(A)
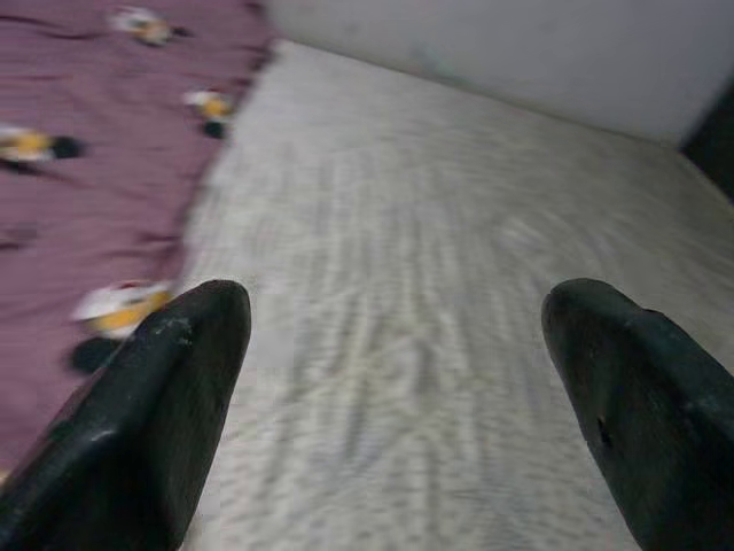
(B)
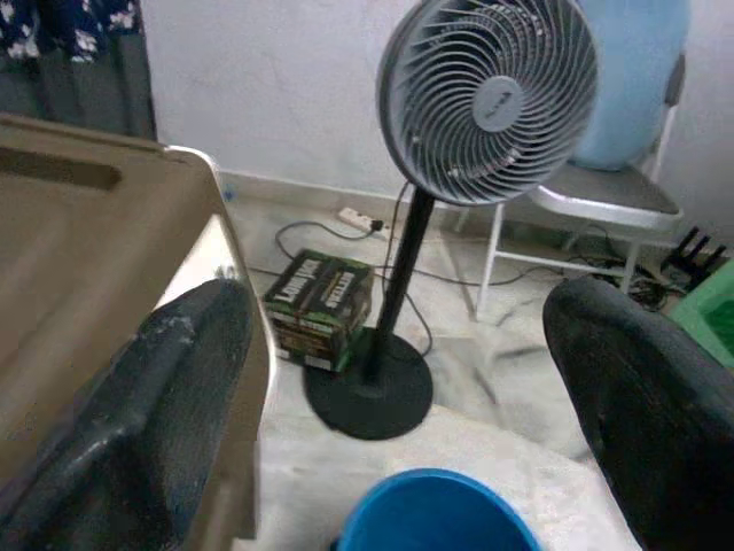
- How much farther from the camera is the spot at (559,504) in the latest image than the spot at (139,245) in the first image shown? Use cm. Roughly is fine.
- 37 centimeters.
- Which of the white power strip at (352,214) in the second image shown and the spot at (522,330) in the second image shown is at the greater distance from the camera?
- The white power strip at (352,214) in the second image shown.
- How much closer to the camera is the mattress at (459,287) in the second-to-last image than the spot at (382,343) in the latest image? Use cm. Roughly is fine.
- 28 centimeters.
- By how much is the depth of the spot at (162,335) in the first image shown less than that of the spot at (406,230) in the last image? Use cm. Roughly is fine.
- 70 centimeters.
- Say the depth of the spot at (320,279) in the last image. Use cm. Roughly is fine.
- 101 centimeters.
